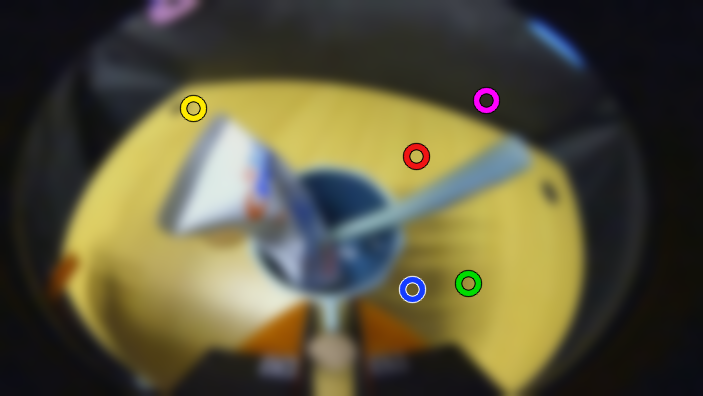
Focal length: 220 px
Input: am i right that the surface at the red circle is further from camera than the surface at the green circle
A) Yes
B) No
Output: A
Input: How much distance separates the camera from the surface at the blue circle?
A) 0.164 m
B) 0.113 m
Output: A
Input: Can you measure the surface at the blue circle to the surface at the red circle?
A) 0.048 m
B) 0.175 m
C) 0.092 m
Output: B
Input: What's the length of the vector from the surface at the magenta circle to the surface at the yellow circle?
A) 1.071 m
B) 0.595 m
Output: B
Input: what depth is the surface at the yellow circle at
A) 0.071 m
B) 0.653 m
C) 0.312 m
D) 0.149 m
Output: C
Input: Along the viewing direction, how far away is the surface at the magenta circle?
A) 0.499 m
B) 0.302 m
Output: B
